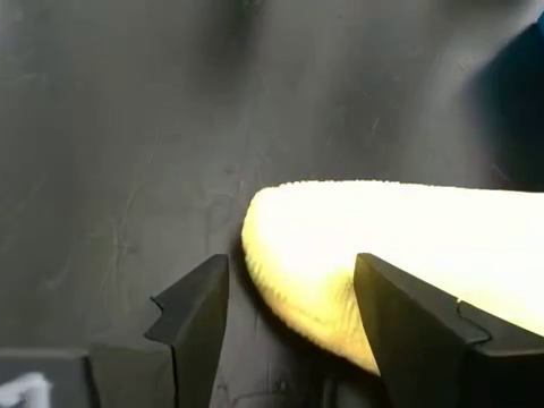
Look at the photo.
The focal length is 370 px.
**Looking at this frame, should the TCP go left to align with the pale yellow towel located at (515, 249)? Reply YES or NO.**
NO

